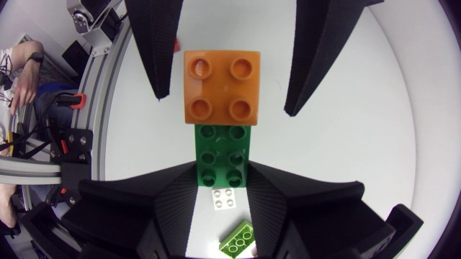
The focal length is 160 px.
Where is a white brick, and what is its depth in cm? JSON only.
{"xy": [225, 199], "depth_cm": 21.3}
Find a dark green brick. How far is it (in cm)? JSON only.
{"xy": [222, 155], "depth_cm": 10.1}
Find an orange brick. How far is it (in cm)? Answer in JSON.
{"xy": [220, 86], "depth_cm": 6.8}
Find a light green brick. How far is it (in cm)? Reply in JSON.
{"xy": [238, 241], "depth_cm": 19.8}
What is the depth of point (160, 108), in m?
0.261
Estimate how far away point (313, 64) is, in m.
0.056
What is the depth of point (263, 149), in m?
0.248
